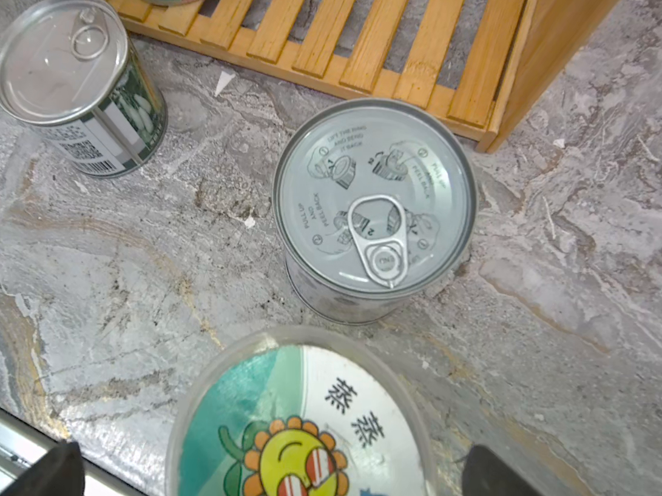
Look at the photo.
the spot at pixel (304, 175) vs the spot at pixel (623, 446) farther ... The spot at pixel (623, 446)
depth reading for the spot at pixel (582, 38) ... 7 inches
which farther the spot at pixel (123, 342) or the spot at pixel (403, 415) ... The spot at pixel (123, 342)
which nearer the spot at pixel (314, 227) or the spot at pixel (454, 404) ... The spot at pixel (314, 227)
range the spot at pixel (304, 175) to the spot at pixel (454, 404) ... 5 inches
